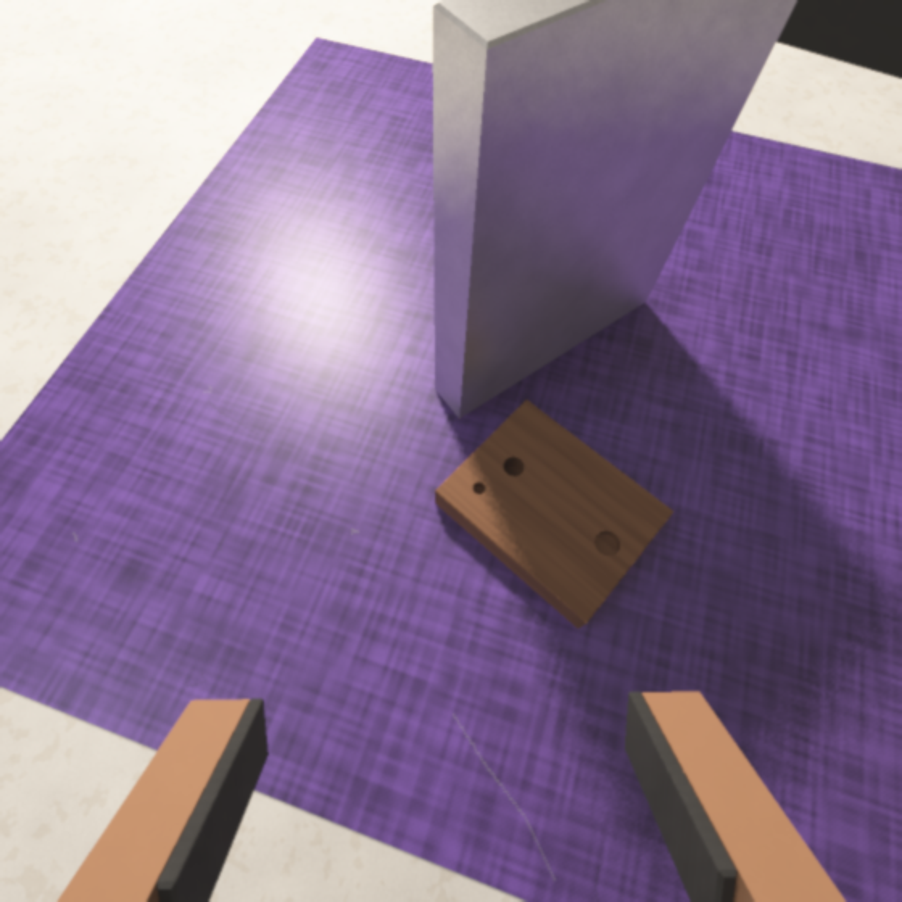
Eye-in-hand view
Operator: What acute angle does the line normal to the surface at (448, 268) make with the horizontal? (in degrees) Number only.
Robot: 0
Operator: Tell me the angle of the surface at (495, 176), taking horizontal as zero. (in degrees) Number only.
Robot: 90
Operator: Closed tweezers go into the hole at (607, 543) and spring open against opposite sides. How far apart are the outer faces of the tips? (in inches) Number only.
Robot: 0.4
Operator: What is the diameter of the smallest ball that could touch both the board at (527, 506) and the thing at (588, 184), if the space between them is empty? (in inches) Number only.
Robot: 0.5
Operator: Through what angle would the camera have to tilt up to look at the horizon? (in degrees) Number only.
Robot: 64
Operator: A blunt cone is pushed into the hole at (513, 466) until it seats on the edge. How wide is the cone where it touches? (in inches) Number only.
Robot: 0.3
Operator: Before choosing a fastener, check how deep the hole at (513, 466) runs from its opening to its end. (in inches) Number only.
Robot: 0.3
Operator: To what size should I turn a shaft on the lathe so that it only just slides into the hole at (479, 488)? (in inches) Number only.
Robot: 0.2
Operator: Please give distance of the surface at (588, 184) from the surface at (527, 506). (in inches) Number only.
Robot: 4.1
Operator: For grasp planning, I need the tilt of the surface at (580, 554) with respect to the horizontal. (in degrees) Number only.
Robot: 0
